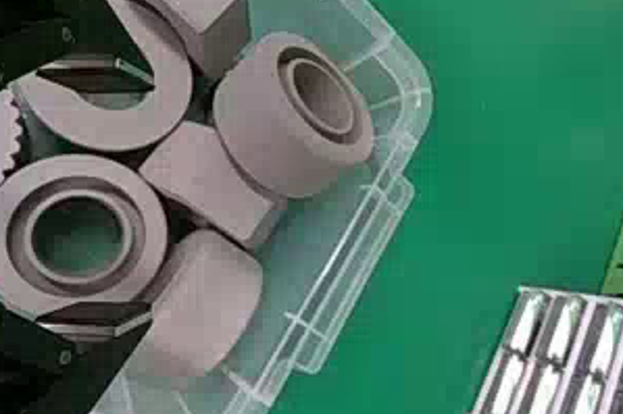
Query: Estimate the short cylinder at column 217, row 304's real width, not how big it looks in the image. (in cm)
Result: 5 centimetres
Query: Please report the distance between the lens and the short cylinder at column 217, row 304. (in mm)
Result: 263 millimetres
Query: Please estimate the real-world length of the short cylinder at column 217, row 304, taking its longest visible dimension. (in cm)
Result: 8 centimetres
